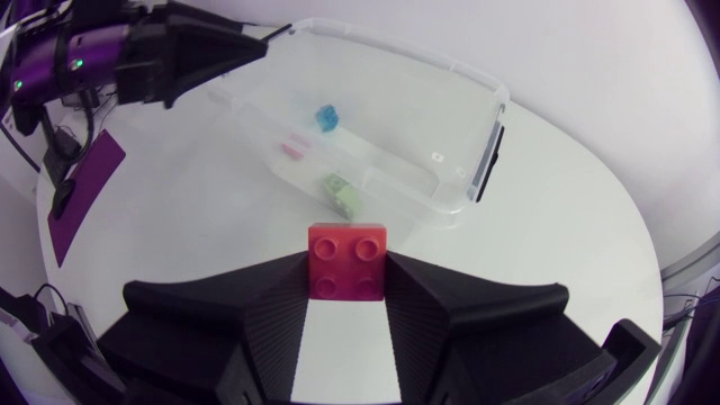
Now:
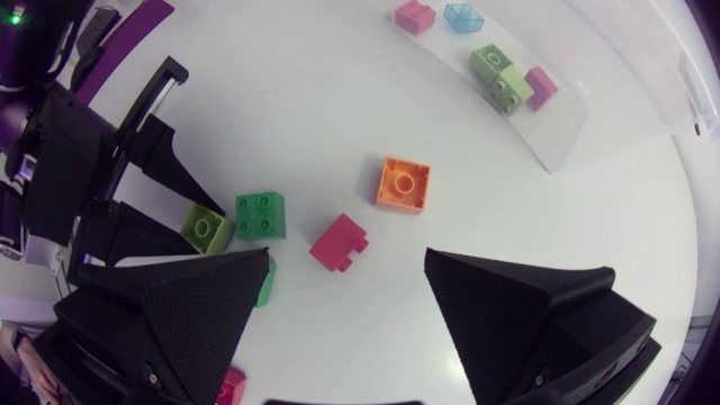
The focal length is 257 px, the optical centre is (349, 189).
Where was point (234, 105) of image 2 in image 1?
[183, 247]
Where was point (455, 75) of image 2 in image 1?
[313, 199]
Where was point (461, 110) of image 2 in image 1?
hidden
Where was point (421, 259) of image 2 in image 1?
[302, 326]
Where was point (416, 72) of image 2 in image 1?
[286, 206]
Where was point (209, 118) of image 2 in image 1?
[170, 257]
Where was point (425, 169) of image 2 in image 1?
hidden
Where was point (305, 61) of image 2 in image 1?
[218, 211]
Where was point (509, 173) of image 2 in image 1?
hidden
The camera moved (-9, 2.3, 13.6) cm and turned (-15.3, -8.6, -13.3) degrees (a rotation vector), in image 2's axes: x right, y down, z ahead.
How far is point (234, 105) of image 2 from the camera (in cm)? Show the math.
Same point in image 1: (183, 247)
Lens distortion: too large to triangulate
Estimated depth ≈ 21.6 cm
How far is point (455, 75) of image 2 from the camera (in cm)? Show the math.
Same point in image 1: (313, 199)
Lens distortion: too large to triangulate
Estimated depth ≈ 21.1 cm
